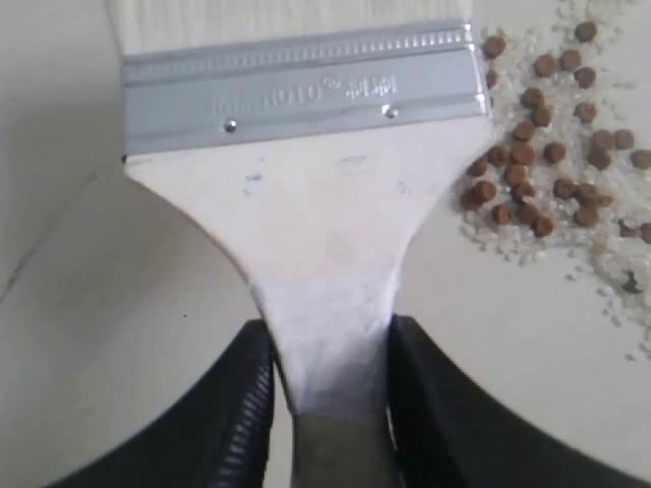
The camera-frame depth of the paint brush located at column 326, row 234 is 10.2cm.
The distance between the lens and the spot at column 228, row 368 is 8.6cm.
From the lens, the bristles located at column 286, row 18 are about 10.7cm away.
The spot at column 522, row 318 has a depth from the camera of 18.6cm.
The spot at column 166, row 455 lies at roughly 6.2cm from the camera.
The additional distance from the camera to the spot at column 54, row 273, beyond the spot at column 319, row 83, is 8.5cm.
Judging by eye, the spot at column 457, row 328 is 18.6cm from the camera.
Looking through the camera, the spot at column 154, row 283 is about 19.0cm away.
